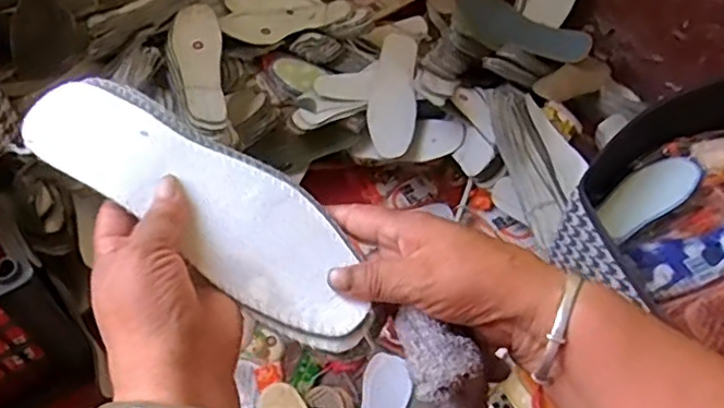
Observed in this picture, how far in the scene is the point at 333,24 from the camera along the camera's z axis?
1025 millimetres

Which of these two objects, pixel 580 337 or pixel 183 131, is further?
pixel 183 131

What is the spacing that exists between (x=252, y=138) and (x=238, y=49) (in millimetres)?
148

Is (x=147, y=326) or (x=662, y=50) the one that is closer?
(x=147, y=326)

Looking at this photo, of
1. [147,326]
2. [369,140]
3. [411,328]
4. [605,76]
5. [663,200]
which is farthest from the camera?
[605,76]

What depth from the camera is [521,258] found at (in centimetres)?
33.0

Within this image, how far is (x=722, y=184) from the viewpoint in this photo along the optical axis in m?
0.754

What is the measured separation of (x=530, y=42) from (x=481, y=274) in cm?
88.3

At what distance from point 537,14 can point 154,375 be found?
41.05 inches

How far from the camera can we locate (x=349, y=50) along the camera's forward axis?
1033 mm

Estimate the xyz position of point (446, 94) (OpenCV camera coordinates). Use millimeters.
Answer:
(121, -157, 912)

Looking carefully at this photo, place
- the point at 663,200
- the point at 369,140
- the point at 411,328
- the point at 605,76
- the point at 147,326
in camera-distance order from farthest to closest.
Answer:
1. the point at 605,76
2. the point at 369,140
3. the point at 663,200
4. the point at 411,328
5. the point at 147,326

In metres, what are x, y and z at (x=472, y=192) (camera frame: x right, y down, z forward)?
(0.162, -0.017, 0.931)

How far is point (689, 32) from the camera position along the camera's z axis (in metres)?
1.069

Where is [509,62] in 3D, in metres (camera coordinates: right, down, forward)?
(0.231, -0.221, 0.996)

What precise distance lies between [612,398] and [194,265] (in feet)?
0.747

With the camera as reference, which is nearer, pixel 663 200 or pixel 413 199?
pixel 663 200

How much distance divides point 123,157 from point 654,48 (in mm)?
1036

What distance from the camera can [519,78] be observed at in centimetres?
100.5

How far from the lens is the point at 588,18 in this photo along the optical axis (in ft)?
3.899

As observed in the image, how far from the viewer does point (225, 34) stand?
967 mm

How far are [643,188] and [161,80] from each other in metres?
0.670

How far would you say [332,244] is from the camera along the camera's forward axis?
0.367m
